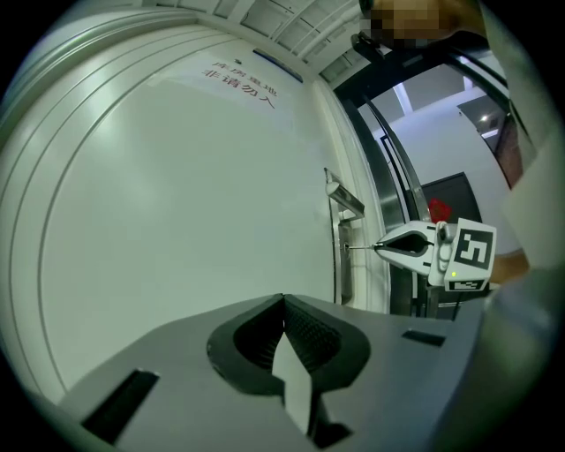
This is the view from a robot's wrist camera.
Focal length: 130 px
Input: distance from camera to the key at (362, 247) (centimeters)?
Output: about 29.4 centimeters
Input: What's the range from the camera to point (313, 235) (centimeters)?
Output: about 23.9 centimeters
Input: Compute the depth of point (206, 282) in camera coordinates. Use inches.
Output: about 4.8 inches
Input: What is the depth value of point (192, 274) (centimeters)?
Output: about 11.6 centimeters
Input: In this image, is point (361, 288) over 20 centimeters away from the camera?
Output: yes
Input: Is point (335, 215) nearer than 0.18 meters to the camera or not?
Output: no
